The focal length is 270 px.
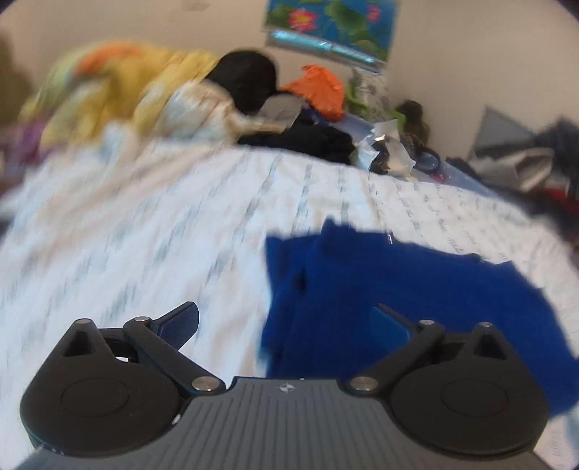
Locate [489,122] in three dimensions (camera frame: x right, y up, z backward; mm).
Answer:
(1757, 1032, -1649)

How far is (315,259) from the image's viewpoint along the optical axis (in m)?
0.27

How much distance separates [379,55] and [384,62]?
0.09 metres

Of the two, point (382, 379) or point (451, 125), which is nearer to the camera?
point (382, 379)

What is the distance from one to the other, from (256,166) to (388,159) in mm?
403

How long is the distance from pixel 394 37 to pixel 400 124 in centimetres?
92.5

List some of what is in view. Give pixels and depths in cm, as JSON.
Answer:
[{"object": "blue garment", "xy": [398, 289], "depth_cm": 26.0}, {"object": "bed", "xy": [152, 224], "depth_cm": 29.1}]

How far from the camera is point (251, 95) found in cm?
73.7

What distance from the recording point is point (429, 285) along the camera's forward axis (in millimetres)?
280

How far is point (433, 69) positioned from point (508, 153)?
142.2cm

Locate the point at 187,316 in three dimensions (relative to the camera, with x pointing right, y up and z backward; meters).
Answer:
(-0.048, -0.036, -0.121)

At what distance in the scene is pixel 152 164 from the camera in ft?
1.29

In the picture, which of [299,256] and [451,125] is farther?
[451,125]

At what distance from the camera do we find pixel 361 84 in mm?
1958

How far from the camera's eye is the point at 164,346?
7.5 centimetres

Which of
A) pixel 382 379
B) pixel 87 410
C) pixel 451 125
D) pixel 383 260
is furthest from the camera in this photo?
pixel 451 125

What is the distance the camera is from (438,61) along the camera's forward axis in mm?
1932

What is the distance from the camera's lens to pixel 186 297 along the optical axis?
221mm
